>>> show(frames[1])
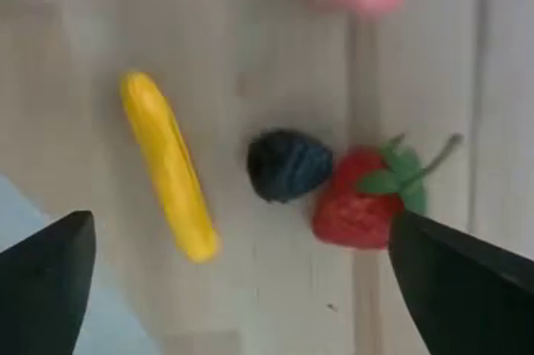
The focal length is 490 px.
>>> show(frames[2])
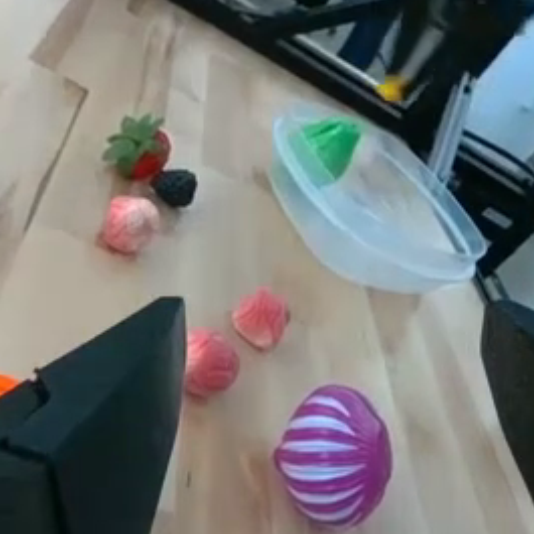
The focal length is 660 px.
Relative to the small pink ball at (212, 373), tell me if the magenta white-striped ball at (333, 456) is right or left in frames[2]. Right
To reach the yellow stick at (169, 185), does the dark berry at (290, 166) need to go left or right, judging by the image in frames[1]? Left
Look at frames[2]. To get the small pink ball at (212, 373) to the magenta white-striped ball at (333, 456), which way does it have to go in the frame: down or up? Down
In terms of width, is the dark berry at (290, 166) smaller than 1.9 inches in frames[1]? Yes
